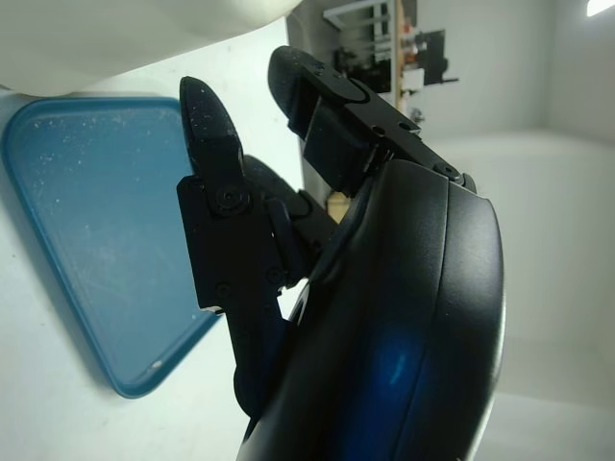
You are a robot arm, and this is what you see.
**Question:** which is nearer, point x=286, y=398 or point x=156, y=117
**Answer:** point x=286, y=398

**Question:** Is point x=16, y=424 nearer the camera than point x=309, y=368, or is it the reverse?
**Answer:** point x=309, y=368

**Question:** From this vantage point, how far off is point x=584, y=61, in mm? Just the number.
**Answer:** 2922

